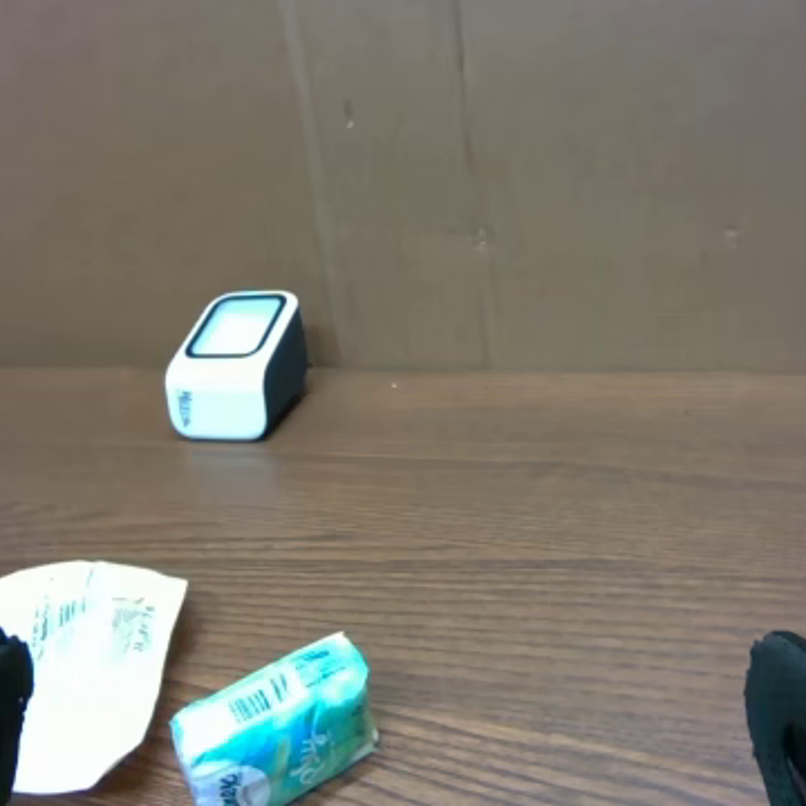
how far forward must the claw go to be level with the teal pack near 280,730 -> 12.2 centimetres
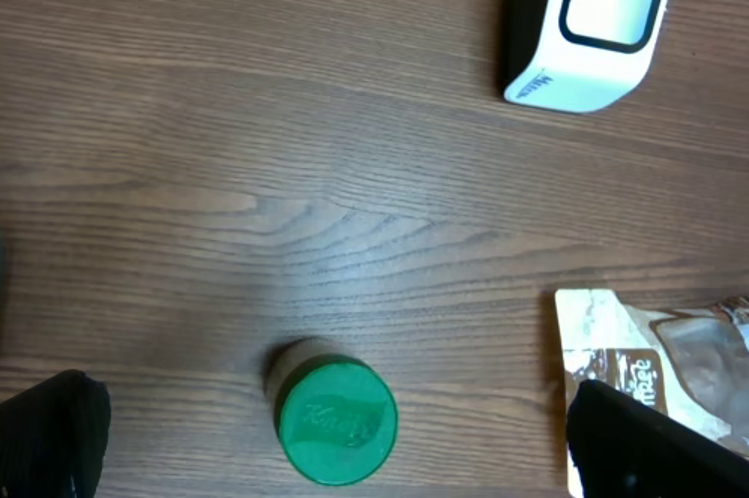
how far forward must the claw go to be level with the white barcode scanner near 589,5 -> 28.9 centimetres
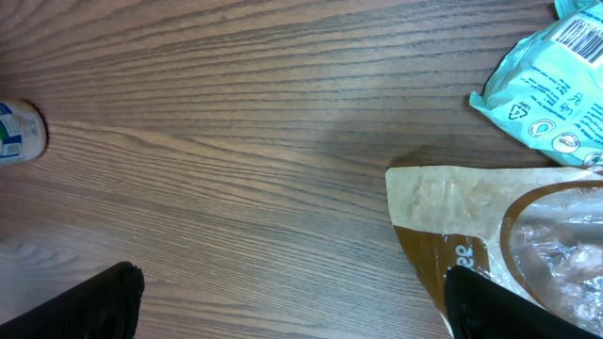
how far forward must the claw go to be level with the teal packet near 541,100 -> 10.7 centimetres
